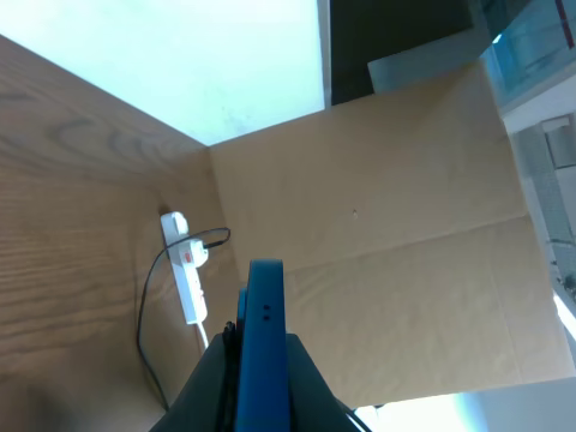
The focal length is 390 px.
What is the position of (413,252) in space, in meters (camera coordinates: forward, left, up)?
(1.032, -0.322, -0.095)

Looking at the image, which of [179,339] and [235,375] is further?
[179,339]

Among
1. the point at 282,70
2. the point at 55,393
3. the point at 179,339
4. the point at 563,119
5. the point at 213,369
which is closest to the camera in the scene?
the point at 213,369

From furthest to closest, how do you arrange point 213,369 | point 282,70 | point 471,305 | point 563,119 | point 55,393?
point 563,119
point 471,305
point 282,70
point 55,393
point 213,369

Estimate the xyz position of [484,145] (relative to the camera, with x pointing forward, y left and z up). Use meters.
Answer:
(0.998, -0.484, 0.174)

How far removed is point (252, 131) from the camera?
107.6cm

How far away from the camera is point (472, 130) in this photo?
1.002 meters

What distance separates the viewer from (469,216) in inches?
39.71

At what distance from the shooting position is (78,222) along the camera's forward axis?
461 millimetres

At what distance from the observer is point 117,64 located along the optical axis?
0.537 m

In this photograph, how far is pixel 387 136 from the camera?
103.6cm

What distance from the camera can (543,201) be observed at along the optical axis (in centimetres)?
306.5

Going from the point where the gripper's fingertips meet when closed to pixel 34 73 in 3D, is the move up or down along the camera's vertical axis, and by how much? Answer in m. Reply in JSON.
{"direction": "up", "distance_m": 0.205}

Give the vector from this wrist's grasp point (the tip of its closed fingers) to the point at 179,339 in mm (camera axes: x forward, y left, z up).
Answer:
(555, 177, -175)

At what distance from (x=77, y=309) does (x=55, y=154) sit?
7.40 inches

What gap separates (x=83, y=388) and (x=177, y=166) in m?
0.538

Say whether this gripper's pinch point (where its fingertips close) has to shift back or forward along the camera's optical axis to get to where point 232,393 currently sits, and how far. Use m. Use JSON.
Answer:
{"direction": "back", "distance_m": 0.022}

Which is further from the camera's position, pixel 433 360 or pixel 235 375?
pixel 433 360

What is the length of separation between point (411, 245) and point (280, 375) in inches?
39.89

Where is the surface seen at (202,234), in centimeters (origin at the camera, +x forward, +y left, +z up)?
(90.2, 20.2, -4.3)

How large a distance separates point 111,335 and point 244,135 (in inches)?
29.01

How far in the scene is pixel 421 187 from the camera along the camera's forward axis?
102.5 cm

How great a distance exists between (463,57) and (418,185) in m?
0.343

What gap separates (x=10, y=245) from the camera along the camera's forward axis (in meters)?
0.350

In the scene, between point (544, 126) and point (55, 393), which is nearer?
point (55, 393)

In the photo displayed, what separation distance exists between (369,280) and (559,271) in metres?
2.756

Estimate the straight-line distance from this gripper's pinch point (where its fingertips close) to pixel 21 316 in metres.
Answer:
0.351
